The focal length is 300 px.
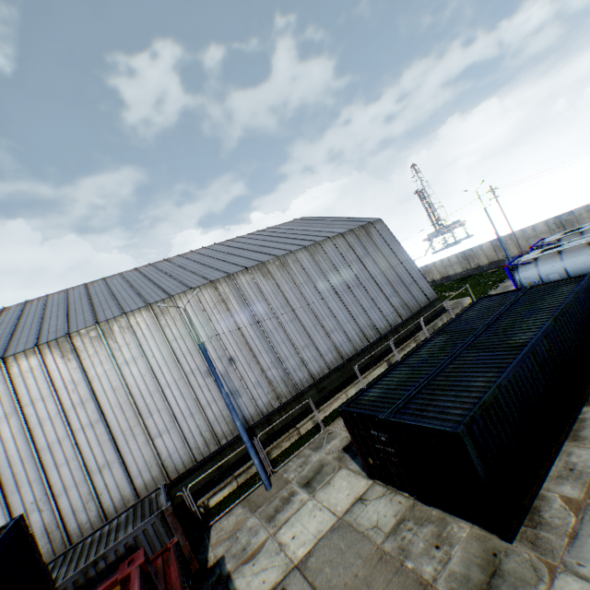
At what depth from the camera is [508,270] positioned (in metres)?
23.0

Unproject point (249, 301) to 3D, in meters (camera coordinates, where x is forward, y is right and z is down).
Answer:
(21.20, -3.28, 0.50)

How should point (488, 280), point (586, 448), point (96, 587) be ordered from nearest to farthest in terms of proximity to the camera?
point (96, 587) → point (586, 448) → point (488, 280)

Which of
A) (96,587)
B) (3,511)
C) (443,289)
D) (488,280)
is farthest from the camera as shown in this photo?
(443,289)

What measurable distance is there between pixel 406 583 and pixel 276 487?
7.83m

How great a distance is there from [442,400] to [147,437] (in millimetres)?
14620

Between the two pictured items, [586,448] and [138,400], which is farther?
[138,400]

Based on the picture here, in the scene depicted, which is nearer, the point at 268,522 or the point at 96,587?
the point at 96,587

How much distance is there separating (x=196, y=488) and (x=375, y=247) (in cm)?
2335

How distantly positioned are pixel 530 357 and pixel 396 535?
7017mm

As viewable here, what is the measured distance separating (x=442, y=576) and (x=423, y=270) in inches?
1799

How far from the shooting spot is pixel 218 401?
17672 millimetres

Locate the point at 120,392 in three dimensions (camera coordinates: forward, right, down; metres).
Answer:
(16.19, -9.59, 5.34)

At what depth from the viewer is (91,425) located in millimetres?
15148

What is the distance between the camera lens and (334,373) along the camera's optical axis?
69.4 feet

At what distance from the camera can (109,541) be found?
10.4 meters

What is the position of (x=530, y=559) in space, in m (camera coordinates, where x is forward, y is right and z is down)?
(6.80, 5.43, 6.09)

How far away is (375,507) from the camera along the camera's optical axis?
404 inches

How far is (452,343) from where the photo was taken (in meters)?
13.3

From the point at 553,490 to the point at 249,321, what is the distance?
54.3 feet

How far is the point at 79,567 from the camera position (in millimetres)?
9578

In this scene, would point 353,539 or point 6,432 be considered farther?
point 6,432

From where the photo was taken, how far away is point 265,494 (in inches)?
549
